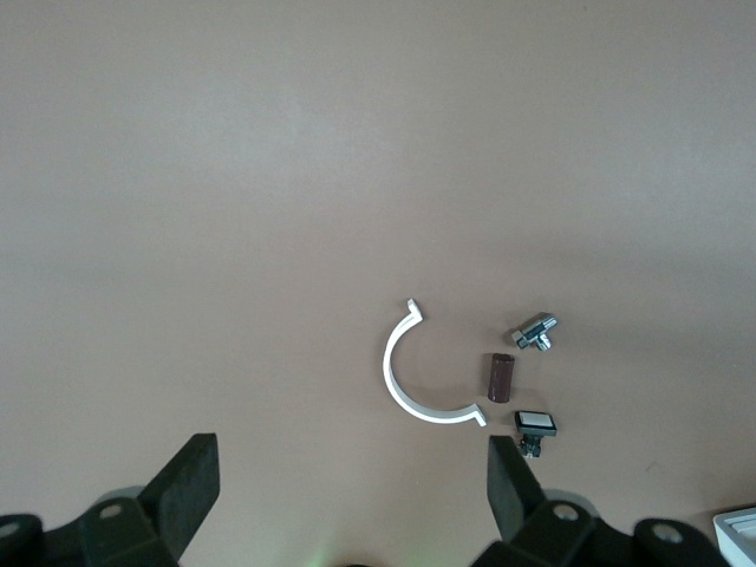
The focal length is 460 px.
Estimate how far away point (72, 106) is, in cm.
61.0
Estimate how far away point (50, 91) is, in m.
0.609
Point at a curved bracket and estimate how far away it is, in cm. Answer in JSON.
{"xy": [437, 416], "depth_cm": 63.3}
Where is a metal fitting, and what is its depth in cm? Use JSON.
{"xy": [528, 336], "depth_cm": 59.3}
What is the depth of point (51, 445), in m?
0.730
